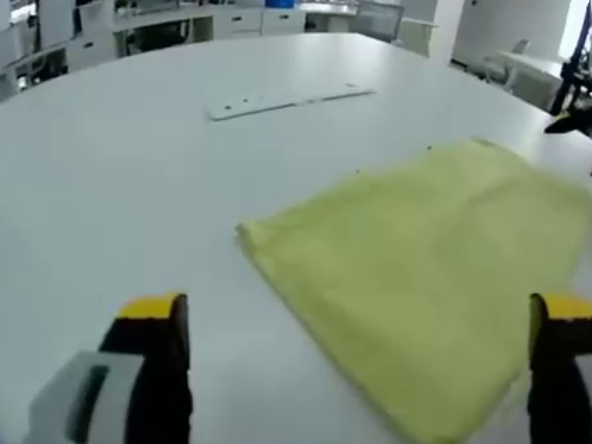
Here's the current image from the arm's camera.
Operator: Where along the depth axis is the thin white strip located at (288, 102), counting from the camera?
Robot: The thin white strip located at (288, 102) sits about 0.419 meters away.
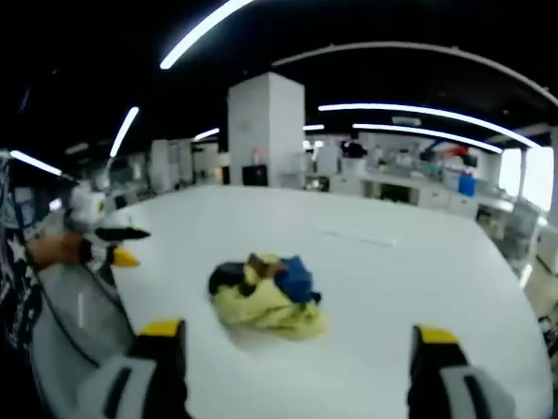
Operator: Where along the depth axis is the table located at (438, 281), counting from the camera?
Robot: The table located at (438, 281) sits about 0.308 meters away.
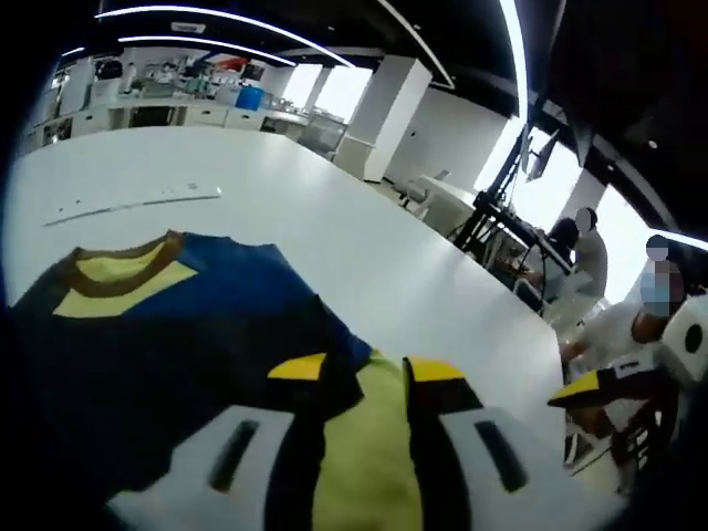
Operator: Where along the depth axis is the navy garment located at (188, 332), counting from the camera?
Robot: The navy garment located at (188, 332) sits about 0.119 meters away.
